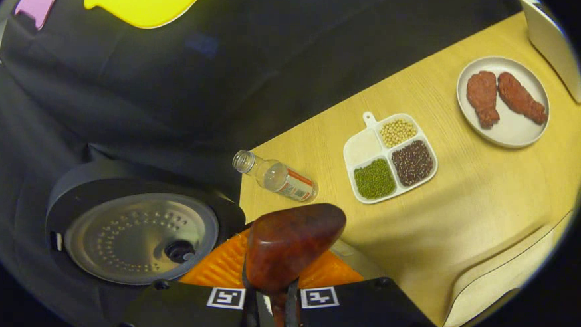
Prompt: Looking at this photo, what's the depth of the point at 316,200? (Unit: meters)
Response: 0.442m

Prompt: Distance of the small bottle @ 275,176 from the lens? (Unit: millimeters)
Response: 368mm

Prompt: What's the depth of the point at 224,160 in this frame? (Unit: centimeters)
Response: 60.2cm

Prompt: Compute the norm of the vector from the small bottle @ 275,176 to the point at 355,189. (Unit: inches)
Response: 6.0in

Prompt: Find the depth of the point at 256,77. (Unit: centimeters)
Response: 46.6cm

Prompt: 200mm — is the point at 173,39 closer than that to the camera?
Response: nope

